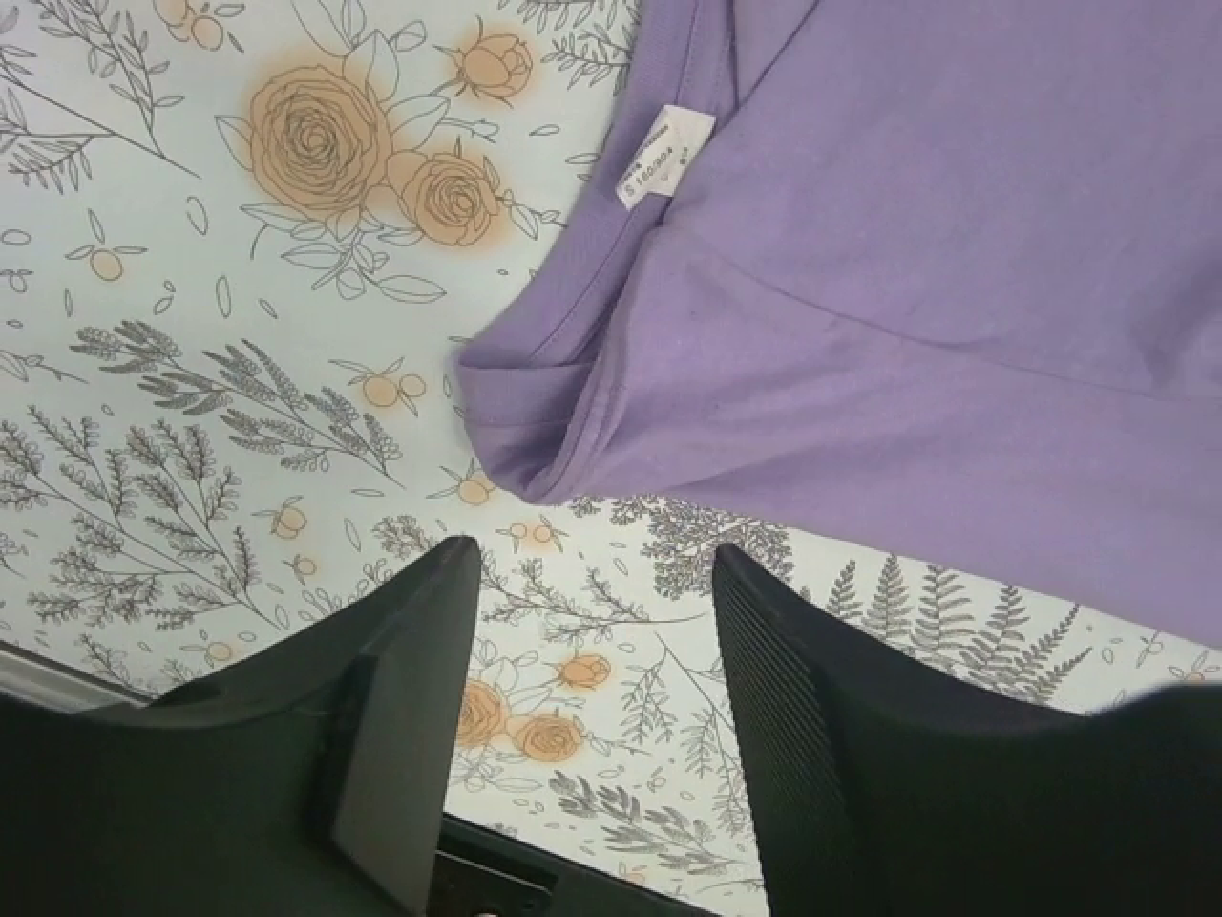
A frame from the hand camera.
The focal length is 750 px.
The white label appears at a camera distance of 8.7 inches.
The white label has a width of 0.6 inches.
In real life, the white label is about 1.2 inches long.
